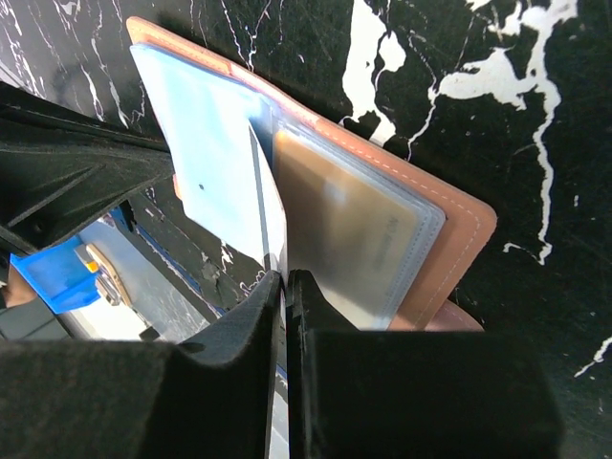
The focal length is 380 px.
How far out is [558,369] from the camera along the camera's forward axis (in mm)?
108

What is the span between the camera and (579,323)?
9.6 cm

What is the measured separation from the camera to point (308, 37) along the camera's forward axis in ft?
0.346

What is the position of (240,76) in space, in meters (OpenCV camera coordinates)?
(-0.023, -0.054, 0.129)

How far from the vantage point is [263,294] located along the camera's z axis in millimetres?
114

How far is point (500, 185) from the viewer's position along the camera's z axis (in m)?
0.090

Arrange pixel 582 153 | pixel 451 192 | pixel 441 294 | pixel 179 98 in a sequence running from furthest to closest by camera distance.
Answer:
pixel 179 98 > pixel 441 294 > pixel 451 192 > pixel 582 153

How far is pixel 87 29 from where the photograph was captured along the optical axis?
0.200 metres

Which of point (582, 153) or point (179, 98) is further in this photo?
point (179, 98)

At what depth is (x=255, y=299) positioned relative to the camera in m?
0.108

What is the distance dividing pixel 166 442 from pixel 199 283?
294 mm

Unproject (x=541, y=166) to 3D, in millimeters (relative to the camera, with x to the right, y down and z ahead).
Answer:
(52, -15, 82)

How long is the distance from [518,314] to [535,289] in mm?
12

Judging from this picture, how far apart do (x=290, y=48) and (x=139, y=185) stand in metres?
0.122

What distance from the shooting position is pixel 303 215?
0.456ft

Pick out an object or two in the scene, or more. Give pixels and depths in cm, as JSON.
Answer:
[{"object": "holder", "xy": [459, 229], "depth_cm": 10.0}, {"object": "beige card", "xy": [345, 221], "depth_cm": 12.4}]

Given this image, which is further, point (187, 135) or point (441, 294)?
point (187, 135)

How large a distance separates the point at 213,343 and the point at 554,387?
6.0 cm
